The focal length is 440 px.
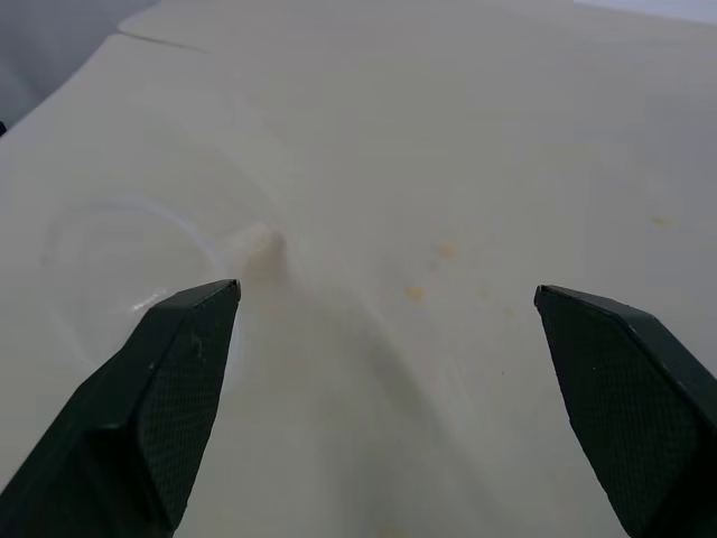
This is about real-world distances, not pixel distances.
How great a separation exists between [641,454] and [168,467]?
0.233 feet

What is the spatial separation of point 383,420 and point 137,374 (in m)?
0.107

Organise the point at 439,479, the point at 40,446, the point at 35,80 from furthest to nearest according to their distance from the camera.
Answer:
the point at 35,80 > the point at 439,479 > the point at 40,446

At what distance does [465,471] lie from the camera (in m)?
0.140

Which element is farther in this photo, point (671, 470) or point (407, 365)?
point (407, 365)

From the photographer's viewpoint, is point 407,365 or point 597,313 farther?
point 407,365

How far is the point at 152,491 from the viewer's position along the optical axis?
6.2 centimetres

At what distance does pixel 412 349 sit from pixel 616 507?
4.14 inches

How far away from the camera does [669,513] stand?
0.062 m

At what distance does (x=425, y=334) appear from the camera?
177mm

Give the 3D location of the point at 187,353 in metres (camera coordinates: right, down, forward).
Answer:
(-0.028, 0.014, 0.072)

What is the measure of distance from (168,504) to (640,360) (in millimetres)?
75

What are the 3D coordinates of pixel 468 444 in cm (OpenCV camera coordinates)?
(3.6, 5.8, 14.6)

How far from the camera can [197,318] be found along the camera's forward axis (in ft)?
0.240

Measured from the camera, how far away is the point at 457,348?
17.2cm

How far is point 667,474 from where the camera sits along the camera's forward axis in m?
0.062

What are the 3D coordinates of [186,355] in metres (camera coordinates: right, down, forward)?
(-0.028, 0.014, 0.071)

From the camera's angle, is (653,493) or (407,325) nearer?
(653,493)

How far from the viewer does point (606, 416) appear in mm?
75

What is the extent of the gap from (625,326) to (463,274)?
0.420ft

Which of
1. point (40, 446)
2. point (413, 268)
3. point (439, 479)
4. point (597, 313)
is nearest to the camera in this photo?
point (40, 446)

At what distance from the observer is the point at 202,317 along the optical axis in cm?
7.6
